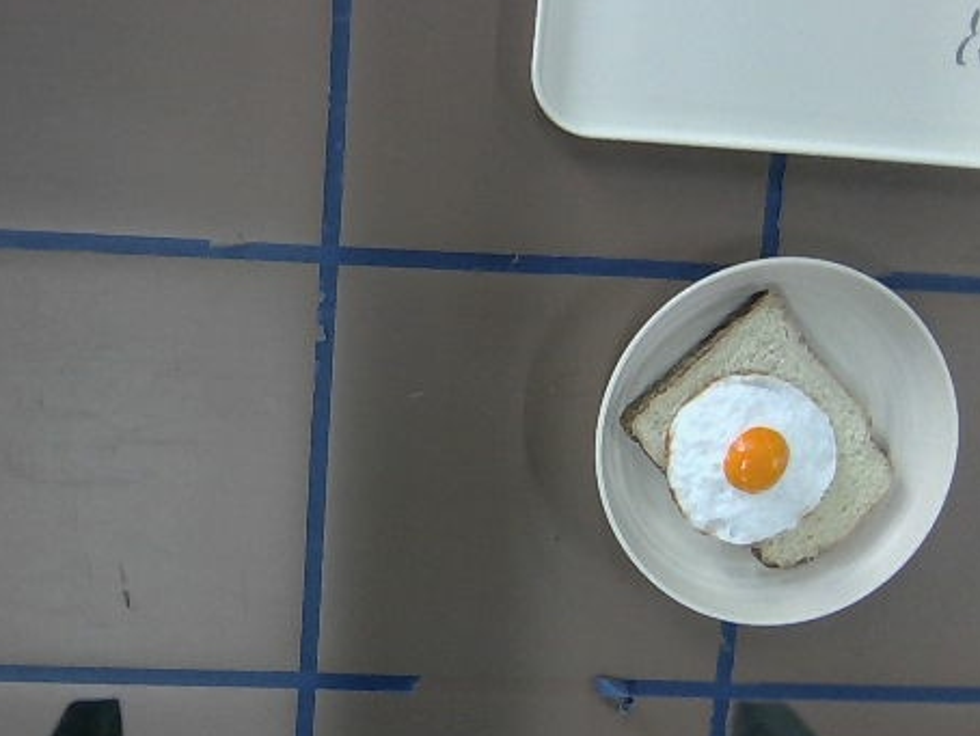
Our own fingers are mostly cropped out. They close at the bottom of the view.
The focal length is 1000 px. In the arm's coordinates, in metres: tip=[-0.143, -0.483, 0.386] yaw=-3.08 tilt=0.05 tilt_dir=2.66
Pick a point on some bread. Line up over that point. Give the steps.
Bread: pixel (760, 339)
Where the gripper would land: (335, 378)
Gap right in the picture ~ 0.228 m
Gap up in the picture ~ 0.019 m
Picture right, in the arm's axes = (cos(yaw), sin(yaw)) = (cos(-3.08), sin(-3.08)) = (-0.998, -0.062)
Picture up, in the arm's axes = (-sin(yaw), cos(yaw)) = (0.062, -0.998)
Move = gap right * picture right + gap up * picture up = 0.228 * (-0.998, -0.062) + 0.019 * (0.062, -0.998) = (-0.226, -0.033) m
Target = tip + move = (-0.143, -0.483) + (-0.226, -0.033) = (-0.369, -0.516) m
Length of the move = sqrt((-0.226)**2 + (-0.033)**2) = 0.228 m
Lined up before moving (within 0.02 m)? 0.228 >= 0.02, so no
